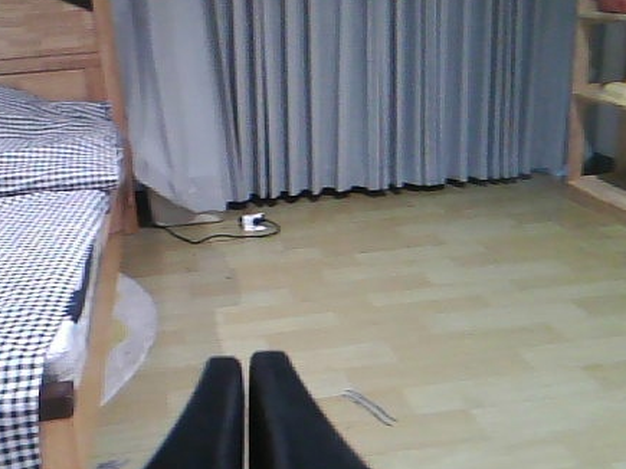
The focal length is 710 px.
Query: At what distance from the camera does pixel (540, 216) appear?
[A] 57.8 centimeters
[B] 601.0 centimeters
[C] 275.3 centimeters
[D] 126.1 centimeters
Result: [C]
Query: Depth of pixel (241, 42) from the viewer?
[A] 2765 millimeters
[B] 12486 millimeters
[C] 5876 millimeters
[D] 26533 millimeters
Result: [A]
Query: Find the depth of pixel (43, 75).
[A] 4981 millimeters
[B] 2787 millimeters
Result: [B]
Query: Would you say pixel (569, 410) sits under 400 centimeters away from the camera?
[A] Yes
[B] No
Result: [A]
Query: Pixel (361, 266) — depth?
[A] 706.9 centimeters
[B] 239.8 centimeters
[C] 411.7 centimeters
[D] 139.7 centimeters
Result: [B]
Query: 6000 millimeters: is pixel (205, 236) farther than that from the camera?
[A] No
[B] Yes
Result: [A]
